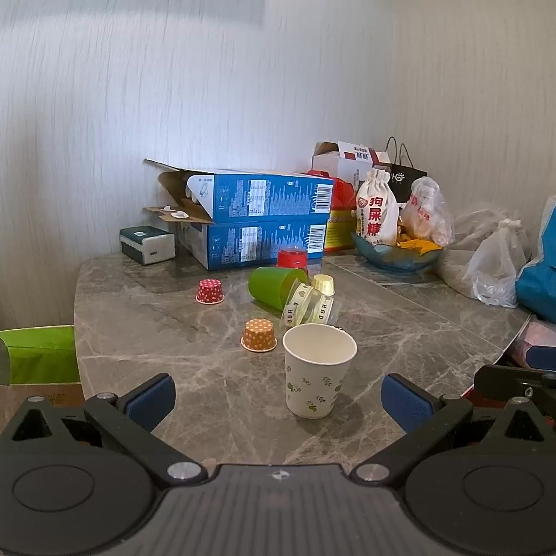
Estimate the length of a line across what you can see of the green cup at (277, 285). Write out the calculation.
True size ≈ 6.7 cm
Edge pixels: (275, 308), (279, 267)
Apparent size = √((279 − 275)² + (308 − 267)²) = 41 px
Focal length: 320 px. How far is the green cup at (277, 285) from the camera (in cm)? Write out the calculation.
Distance from the camera = focal length × true size ÷ apparent size = 320 × 6.7 ÷ 41 = 52.3 cm
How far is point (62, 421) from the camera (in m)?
0.070
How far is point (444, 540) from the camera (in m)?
0.036
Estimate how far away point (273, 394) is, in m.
0.354
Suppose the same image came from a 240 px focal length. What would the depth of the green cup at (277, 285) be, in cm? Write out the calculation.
Distance from the camera = focal length × true size ÷ apparent size = 240 × 6.7 ÷ 41 = 39.2 cm
